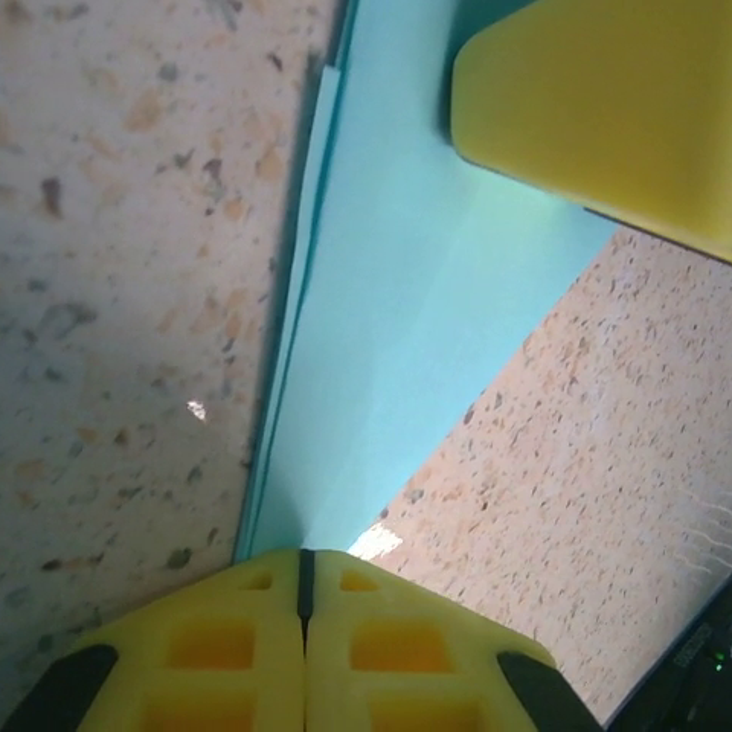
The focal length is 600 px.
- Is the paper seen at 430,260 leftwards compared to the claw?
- No
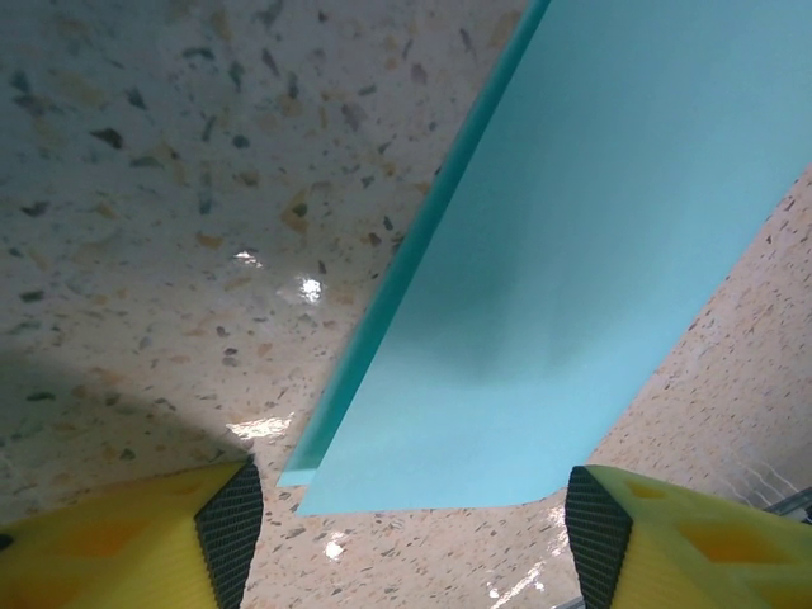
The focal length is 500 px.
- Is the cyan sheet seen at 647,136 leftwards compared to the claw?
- No
